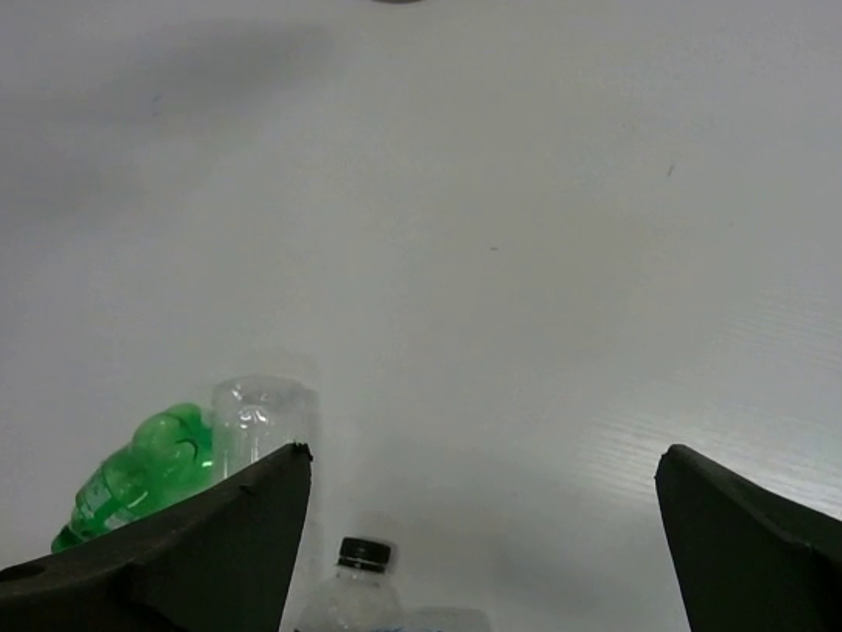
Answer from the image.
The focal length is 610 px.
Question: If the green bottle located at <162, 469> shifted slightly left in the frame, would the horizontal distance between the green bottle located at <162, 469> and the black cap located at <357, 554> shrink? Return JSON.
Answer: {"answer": "no"}

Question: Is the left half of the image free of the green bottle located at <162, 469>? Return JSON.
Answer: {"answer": "no"}

